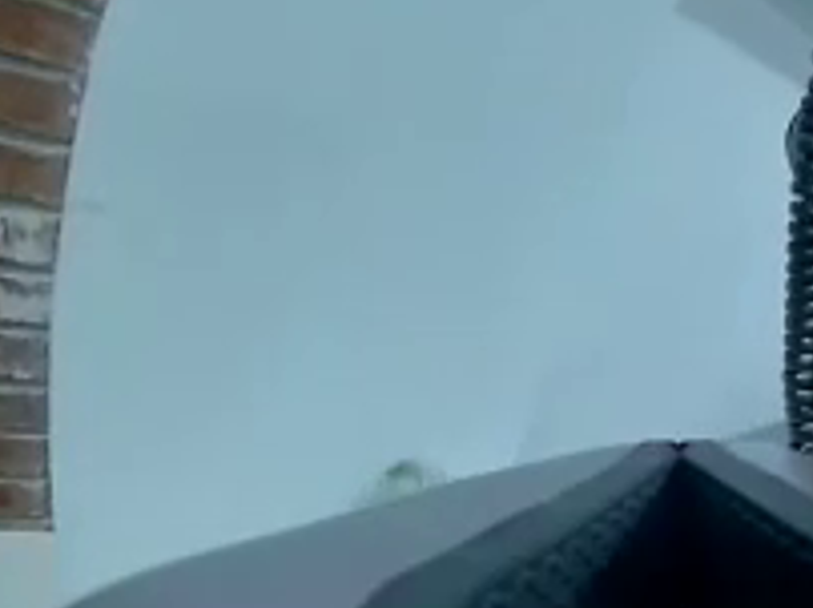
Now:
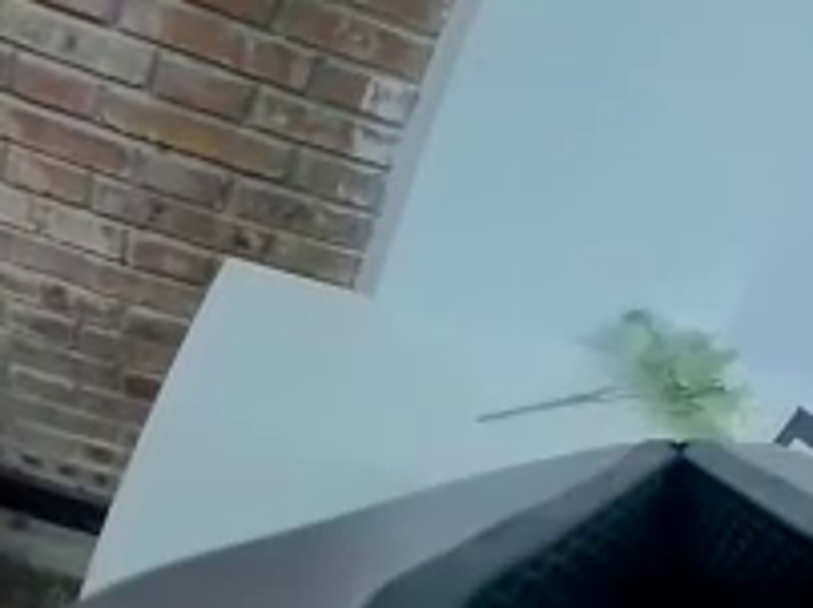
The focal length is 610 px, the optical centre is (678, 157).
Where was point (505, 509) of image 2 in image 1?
on the gripper
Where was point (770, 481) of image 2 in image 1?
on the gripper
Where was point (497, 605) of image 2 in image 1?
on the gripper
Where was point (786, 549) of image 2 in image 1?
on the gripper
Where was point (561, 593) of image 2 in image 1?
on the gripper
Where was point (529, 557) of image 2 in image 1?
on the gripper
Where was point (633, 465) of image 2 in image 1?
on the gripper
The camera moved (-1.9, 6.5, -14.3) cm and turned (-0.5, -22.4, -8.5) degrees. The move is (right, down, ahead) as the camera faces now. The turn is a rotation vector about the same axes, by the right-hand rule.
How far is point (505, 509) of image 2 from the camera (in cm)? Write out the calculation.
In image 1: it moves with the camera, so can't triangulate
Depth ≈ 8.0 cm
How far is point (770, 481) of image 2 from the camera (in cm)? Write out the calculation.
In image 1: it moves with the camera, so can't triangulate
Depth ≈ 8.9 cm
